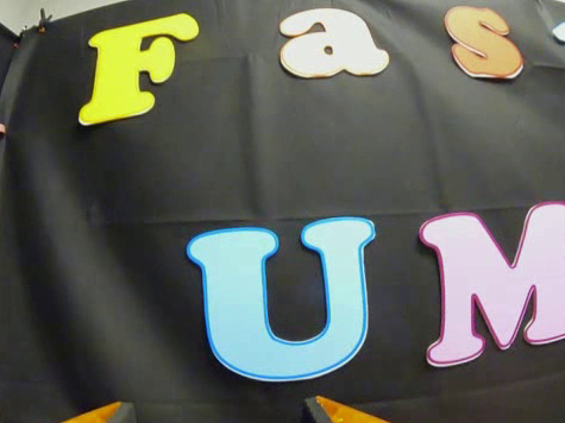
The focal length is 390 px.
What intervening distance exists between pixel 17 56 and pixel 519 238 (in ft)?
4.387

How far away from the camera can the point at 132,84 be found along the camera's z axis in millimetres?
753

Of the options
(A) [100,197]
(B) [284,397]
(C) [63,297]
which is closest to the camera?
(B) [284,397]

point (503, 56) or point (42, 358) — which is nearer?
point (42, 358)

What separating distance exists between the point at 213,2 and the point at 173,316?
849mm

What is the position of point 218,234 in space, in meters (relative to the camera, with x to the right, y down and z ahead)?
(-0.109, 0.045, 0.642)

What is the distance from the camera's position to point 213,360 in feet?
1.873

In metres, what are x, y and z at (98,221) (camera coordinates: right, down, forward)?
(-0.349, 0.020, 0.661)

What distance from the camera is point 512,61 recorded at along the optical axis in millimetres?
714

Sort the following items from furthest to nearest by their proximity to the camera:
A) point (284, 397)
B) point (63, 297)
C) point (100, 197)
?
point (100, 197)
point (63, 297)
point (284, 397)

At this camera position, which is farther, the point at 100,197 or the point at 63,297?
the point at 100,197

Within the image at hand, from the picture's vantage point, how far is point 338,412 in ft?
0.401

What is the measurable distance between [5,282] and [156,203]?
37.9 centimetres

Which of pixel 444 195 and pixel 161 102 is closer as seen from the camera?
pixel 444 195

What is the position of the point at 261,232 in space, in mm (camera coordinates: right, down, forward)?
(-35, 40, 640)

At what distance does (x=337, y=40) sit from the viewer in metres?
0.755

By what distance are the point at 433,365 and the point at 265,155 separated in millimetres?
513

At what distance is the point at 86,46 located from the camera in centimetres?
81.7

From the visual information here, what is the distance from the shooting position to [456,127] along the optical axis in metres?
0.674

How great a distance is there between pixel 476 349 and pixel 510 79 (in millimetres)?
649

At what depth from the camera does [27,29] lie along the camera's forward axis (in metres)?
0.867

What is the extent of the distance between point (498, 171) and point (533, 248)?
17.6 centimetres

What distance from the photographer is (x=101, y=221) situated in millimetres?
660
